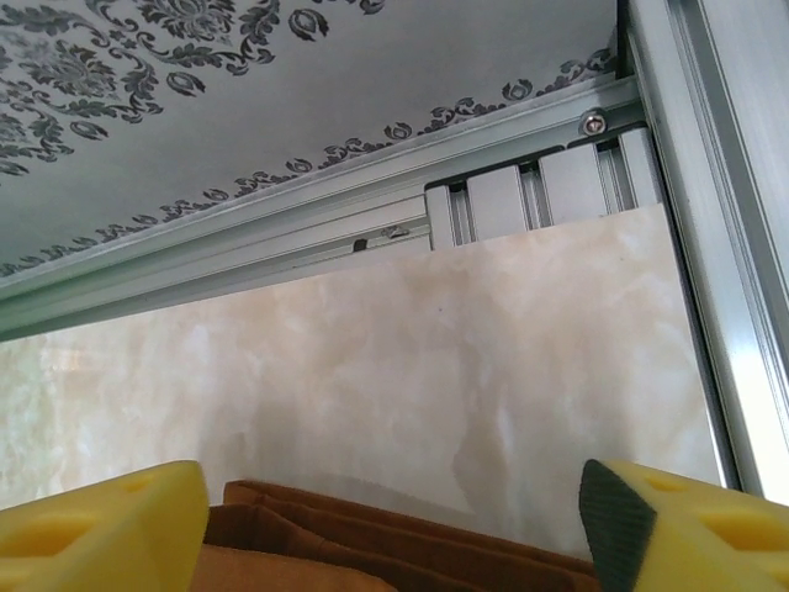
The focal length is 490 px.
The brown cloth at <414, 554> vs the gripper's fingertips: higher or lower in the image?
lower
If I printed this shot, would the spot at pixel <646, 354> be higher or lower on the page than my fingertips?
higher
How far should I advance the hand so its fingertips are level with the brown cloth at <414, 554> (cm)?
4.0 cm
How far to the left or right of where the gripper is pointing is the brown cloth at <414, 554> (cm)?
0.6 cm right
